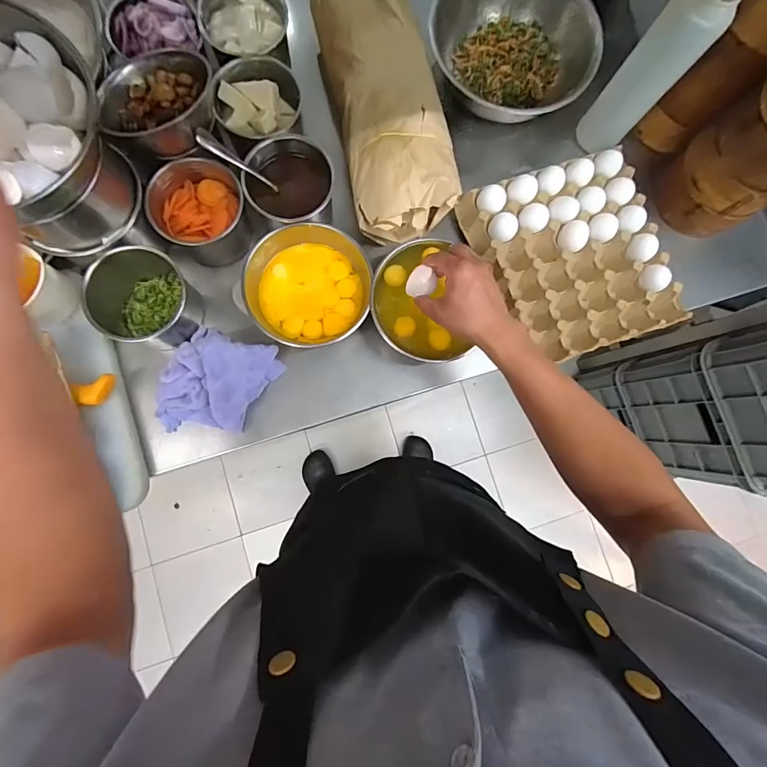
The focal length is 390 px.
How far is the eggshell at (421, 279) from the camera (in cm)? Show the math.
Endpoints: (421, 264), (421, 297)
True size ≈ 4.1 cm
Size in the image = 297 - 264 = 33 px
Depth = focal length × true size / size in the image = 390 × 4.1 / 33 = 48.5 cm
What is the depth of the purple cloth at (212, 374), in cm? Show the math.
Endpoints: (162, 373), (283, 373)
True size ≈ 16.3 cm
Size in the image = 283 - 162 = 121 px
Depth = focal length × true size / size in the image = 390 × 16.3 / 121 = 52.5 cm
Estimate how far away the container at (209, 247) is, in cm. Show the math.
Endpoints: (199, 157), (199, 264)
True size ≈ 14.8 cm
Size in the image = 264 - 157 = 107 px
Depth = focal length × true size / size in the image = 390 × 14.8 / 107 = 53.9 cm
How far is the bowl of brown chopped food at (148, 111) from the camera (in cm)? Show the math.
Endpoints: (97, 103), (213, 103)
True size ≈ 14.8 cm
Size in the image = 213 - 97 = 116 px
Depth = focal length × true size / size in the image = 390 × 14.8 / 116 = 49.8 cm
